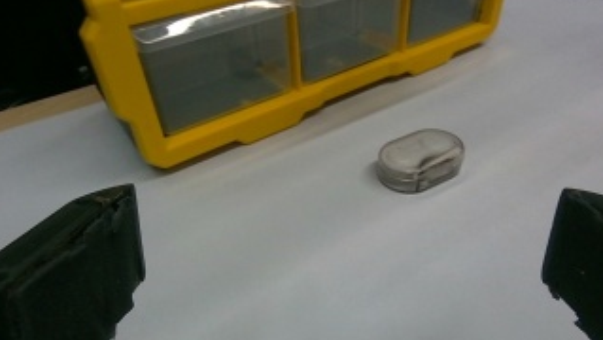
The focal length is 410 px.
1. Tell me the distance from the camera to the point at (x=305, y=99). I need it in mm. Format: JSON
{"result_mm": 341}
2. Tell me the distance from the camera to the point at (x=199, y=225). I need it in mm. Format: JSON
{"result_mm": 258}
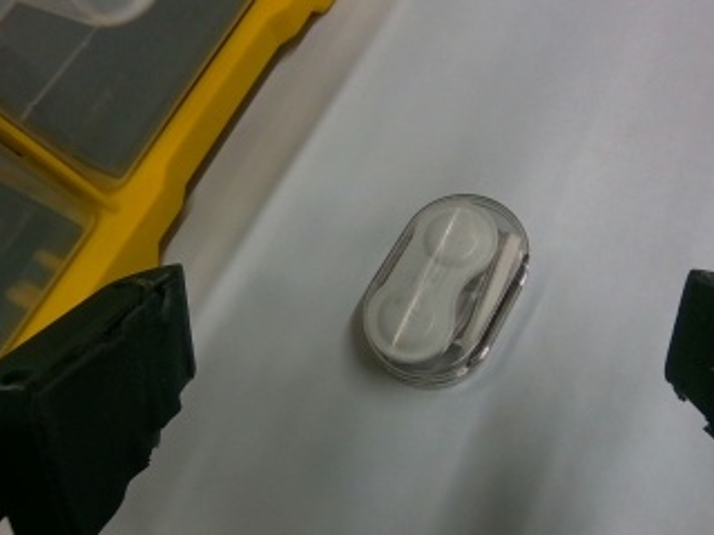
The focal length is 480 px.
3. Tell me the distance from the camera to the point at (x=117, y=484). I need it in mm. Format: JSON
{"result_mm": 69}
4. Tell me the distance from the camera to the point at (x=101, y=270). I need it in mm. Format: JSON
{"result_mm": 166}
